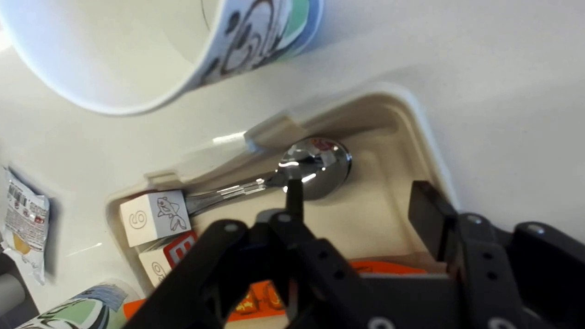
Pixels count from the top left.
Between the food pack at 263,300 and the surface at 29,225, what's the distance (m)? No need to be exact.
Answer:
Straight line: 0.25 m.
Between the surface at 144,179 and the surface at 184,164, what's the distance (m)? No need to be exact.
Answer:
Straight line: 0.04 m.
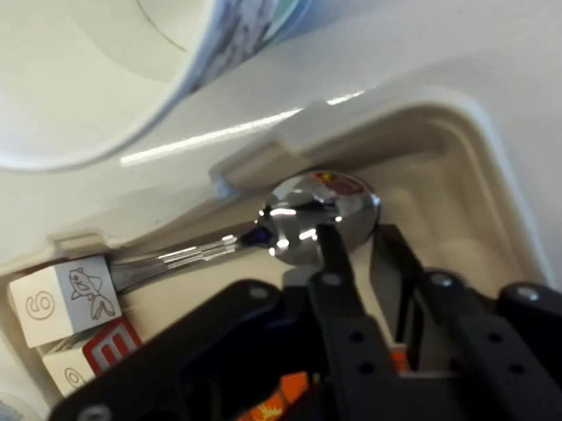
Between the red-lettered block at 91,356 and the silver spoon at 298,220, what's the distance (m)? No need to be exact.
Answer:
Straight line: 0.12 m.
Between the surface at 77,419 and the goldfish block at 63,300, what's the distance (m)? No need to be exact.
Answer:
Straight line: 0.14 m.
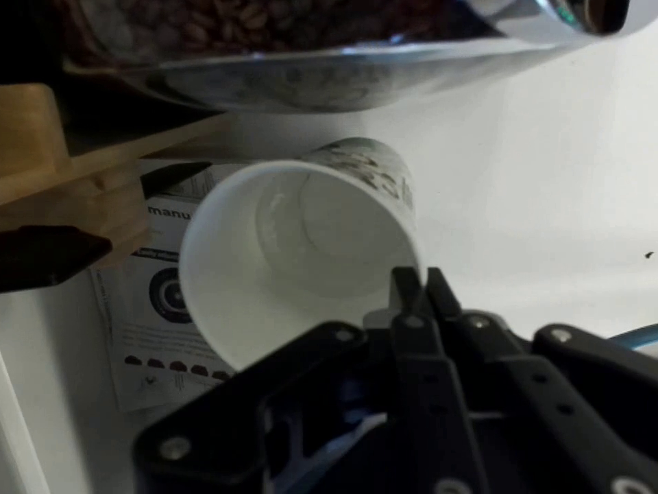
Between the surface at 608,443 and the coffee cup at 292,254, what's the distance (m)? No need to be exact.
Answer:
Straight line: 0.19 m.
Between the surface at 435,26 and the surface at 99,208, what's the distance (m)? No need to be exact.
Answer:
Straight line: 0.14 m.
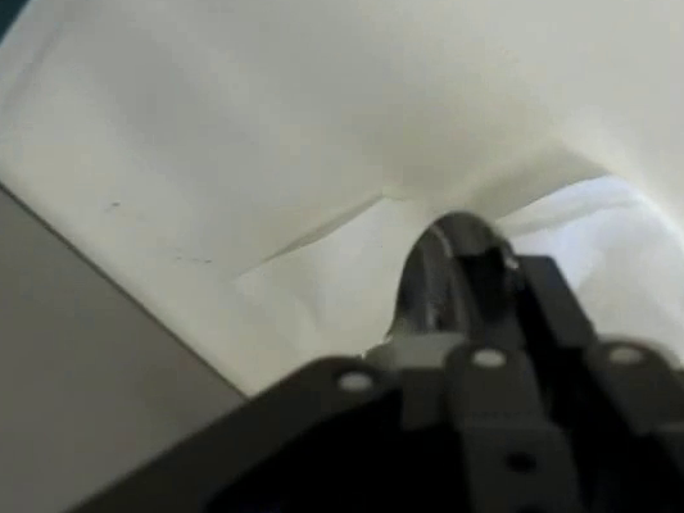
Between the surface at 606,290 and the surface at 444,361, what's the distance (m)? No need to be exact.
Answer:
Straight line: 0.29 m.
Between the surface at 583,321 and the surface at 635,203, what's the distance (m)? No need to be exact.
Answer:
Straight line: 0.24 m.
